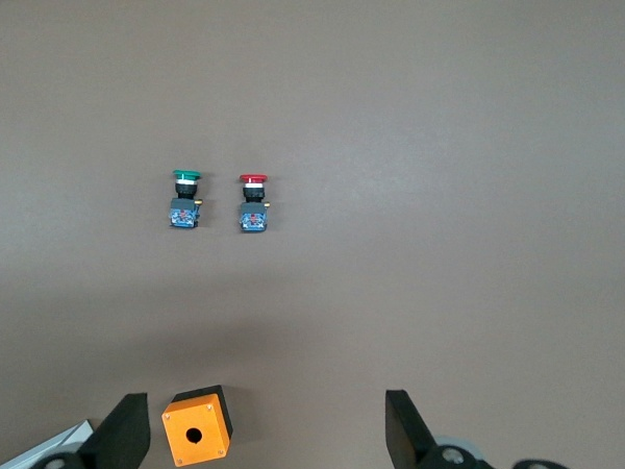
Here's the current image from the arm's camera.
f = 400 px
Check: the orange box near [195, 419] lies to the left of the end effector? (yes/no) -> yes
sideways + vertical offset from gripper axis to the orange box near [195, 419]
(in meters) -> 0.119 meters left, then 0.210 meters down
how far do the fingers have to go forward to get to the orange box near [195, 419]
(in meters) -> roughly 0.358 meters
